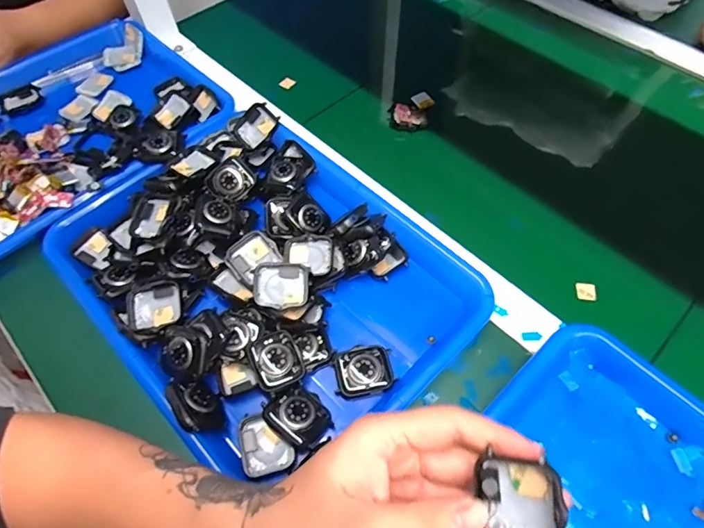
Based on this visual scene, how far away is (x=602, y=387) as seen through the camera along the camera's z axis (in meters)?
0.345

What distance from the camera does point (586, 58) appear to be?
25.59 inches

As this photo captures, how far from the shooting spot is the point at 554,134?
73.3 centimetres

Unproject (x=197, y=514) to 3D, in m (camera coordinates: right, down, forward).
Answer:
(-0.079, 0.127, 0.231)

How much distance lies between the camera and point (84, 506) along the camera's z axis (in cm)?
26.1

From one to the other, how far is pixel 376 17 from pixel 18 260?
72.1cm

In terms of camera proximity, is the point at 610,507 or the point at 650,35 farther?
the point at 650,35

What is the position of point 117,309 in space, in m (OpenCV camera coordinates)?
(-0.187, 0.036, 0.362)

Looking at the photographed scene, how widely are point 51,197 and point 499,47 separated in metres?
0.654

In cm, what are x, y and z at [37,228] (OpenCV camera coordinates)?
(-28.1, -3.1, 40.5)

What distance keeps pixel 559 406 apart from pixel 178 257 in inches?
12.78

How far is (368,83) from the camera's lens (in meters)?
0.950

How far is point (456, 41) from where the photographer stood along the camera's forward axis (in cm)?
92.2

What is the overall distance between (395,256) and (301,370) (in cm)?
13.5

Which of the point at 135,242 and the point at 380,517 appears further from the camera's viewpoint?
the point at 135,242

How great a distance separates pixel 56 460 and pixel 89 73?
0.470 meters

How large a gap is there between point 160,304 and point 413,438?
0.800 ft

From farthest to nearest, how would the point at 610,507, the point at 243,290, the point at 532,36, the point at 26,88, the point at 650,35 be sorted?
1. the point at 532,36
2. the point at 650,35
3. the point at 26,88
4. the point at 243,290
5. the point at 610,507

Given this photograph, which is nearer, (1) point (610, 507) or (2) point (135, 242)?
(1) point (610, 507)

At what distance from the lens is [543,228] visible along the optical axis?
2.090ft

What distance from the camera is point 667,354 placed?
1.934ft

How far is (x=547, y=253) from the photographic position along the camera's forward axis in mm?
644

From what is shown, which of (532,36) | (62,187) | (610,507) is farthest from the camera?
(532,36)
